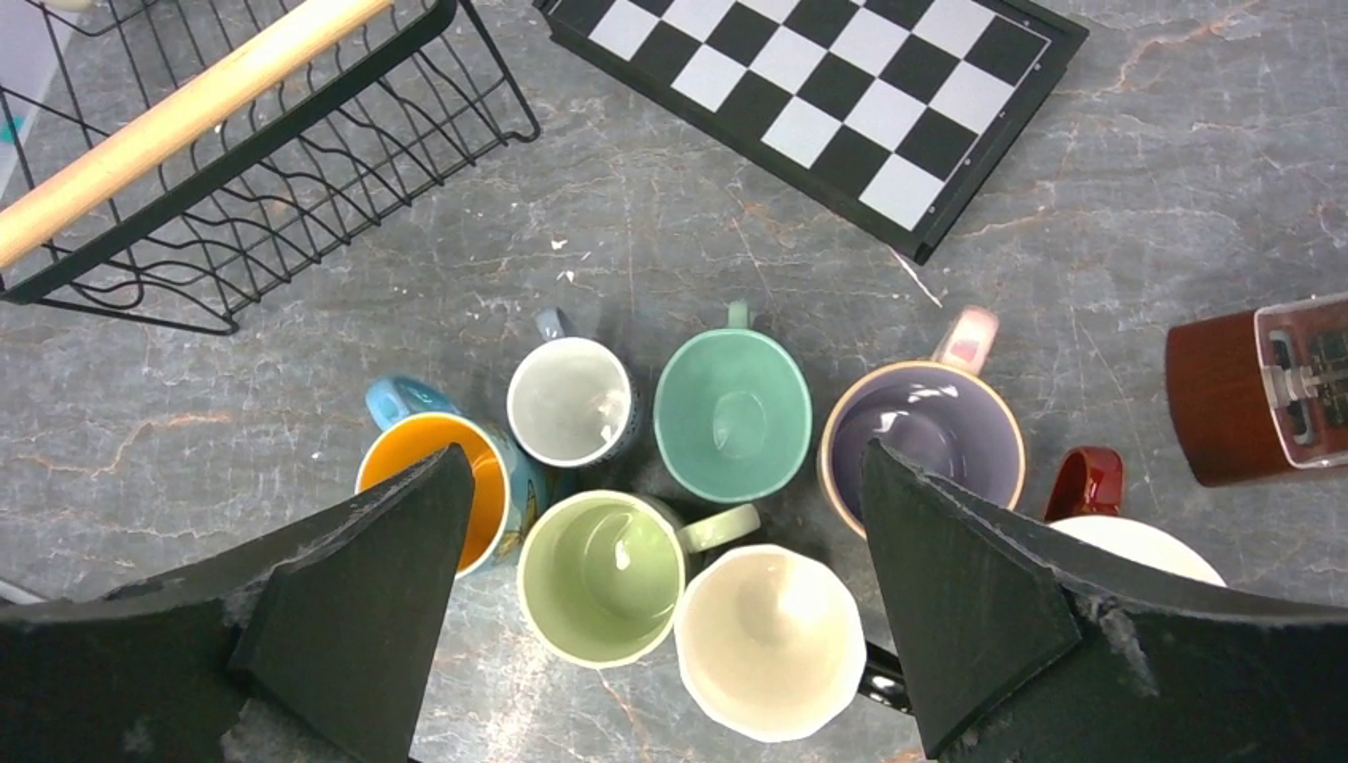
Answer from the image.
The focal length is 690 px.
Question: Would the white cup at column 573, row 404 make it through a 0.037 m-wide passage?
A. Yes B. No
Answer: B.

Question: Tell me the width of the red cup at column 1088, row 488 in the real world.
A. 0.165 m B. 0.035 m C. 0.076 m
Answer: B.

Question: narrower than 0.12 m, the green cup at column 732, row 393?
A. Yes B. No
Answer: A.

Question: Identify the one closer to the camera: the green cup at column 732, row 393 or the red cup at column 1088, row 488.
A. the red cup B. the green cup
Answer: A.

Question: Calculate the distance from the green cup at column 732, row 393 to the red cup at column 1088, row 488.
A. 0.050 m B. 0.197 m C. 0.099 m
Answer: B.

